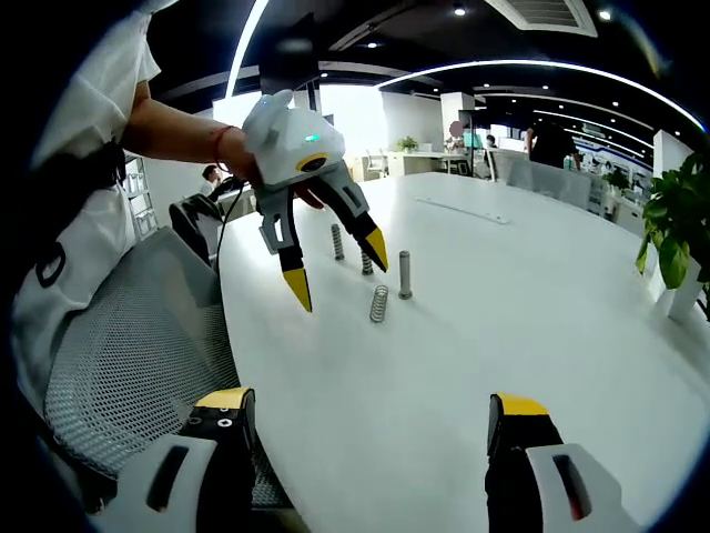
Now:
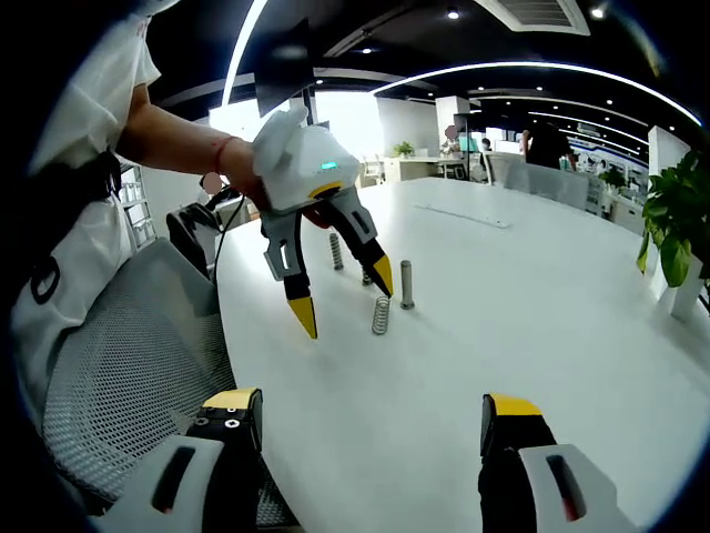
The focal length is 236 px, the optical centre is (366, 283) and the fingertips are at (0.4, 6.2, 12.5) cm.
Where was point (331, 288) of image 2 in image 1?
[330, 276]
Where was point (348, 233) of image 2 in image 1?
[341, 208]
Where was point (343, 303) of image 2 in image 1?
[341, 291]
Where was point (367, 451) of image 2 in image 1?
[363, 442]
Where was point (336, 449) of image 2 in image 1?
[332, 439]
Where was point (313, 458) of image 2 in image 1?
[309, 449]
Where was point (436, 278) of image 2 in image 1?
[435, 269]
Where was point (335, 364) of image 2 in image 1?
[333, 354]
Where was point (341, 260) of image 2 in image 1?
[342, 251]
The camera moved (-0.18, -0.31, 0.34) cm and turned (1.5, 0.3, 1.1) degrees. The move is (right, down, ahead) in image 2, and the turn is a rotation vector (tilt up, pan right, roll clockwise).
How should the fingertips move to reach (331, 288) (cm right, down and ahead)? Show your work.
Same point in image 1: (330, 276)
Lens distortion: small
Without the rotation = (330, 276) rotated by (-1.5, -0.3, -1.1) degrees = (329, 283)
Shift in y = 283 - 288 = -5 px, too small to triangulate
Depth by eye ≈ 32.9 cm
Right of the camera = (x - centre x) × depth / focal length = (331 - 366) × 32.9 / 236 = -4.9 cm
Down from the camera = (y - centre y) × depth / focal length = (288 - 283) × 32.9 / 236 = 0.7 cm
Offset = (right, down, depth) - fingertips = (-4.9, 0.7, 32.9) - (0.4, 6.2, 12.5) = (-5.3, -5.5, 20.4) cm
Would closing now pinch that exact spot? no
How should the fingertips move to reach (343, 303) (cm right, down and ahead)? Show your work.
Same point in image 1: (341, 291)
Lens distortion: small
Without the rotation = (341, 291) rotated by (-1.5, -0.3, -1.1) degrees = (340, 298)
Shift in y = 298 - 303 = -5 px, too small to triangulate
Depth by eye ≈ 29.6 cm
Right of the camera = (x - centre x) × depth / focal length = (343 - 366) × 29.6 / 236 = -2.9 cm
Down from the camera = (y - centre y) × depth / focal length = (303 - 283) × 29.6 / 236 = 2.5 cm
Offset = (right, down, depth) - fingertips = (-2.9, 2.5, 29.6) - (0.4, 6.2, 12.5) = (-3.3, -3.7, 17.1) cm
Would closing now pinch that exact spot? no
